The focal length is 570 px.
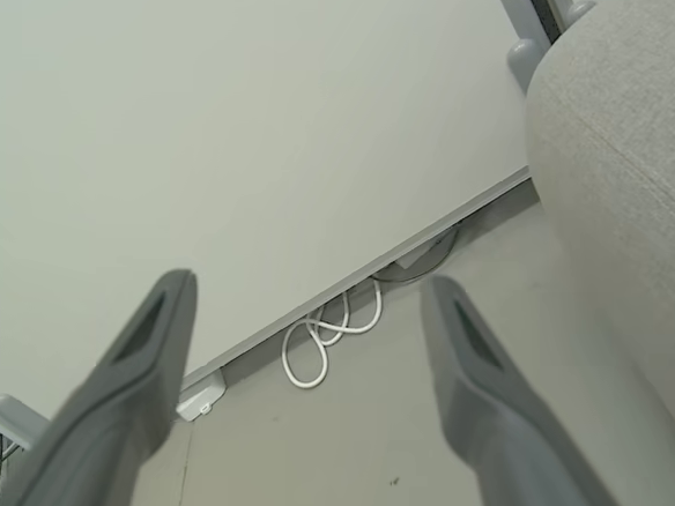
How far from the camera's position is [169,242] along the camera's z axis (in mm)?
791

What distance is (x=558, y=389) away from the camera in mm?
619

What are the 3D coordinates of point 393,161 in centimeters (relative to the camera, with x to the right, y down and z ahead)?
(7.4, -12.4, 76.7)

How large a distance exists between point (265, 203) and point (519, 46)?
0.38 m

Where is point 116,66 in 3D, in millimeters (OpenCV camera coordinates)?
(-261, -220, 655)

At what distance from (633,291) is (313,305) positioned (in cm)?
59.9

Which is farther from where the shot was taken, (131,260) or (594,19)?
(131,260)

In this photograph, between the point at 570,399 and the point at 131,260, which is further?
the point at 131,260

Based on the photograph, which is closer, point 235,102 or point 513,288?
point 235,102

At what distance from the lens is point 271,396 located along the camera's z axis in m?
0.90

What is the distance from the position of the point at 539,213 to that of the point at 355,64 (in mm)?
352

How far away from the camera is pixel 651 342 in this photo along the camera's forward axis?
326 millimetres

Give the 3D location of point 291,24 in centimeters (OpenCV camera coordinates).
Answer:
(-5.4, -26.5, 65.7)

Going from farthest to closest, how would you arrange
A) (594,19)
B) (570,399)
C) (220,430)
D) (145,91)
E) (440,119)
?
(220,430) > (440,119) > (145,91) > (570,399) > (594,19)

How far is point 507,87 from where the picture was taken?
73.3 cm

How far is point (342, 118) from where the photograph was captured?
725 millimetres

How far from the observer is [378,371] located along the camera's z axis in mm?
798

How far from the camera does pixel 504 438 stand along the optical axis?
0.07 metres

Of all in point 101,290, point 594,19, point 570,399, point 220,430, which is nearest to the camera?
point 594,19

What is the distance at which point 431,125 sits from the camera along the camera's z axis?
2.450 feet

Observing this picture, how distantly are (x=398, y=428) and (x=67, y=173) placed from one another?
1.750 ft

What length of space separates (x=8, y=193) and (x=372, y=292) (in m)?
0.55

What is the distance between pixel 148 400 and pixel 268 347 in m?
0.93
